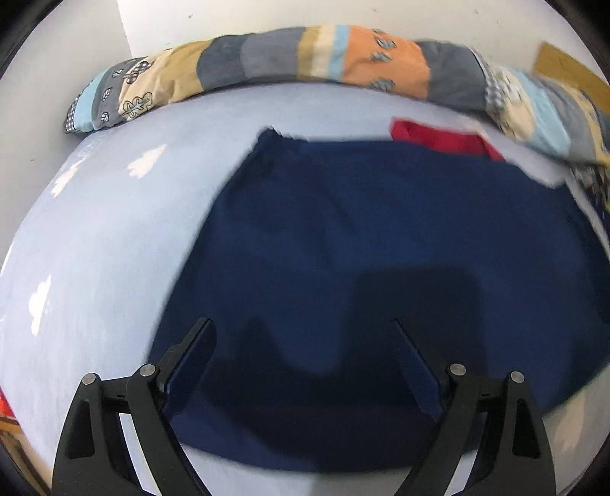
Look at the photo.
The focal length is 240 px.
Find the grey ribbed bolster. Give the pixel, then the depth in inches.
I can't tell, because I don't see any grey ribbed bolster.
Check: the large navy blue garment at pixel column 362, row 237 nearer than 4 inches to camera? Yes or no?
no
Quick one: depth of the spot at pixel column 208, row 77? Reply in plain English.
About 14.3 inches from the camera.
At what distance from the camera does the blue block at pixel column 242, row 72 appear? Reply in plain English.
I can't tell, because I don't see any blue block.
